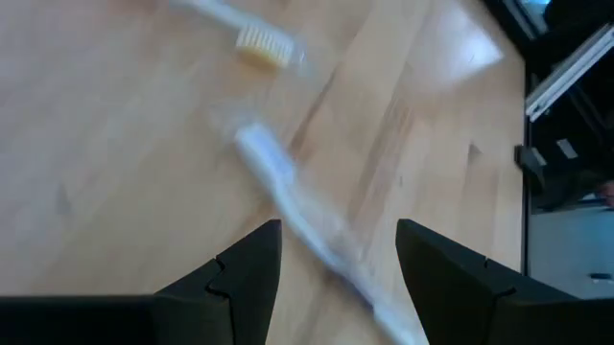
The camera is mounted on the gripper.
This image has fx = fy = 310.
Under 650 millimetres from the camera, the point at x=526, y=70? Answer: Yes
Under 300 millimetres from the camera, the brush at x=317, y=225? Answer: Yes
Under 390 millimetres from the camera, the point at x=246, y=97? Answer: Yes
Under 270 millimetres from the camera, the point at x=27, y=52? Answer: Yes
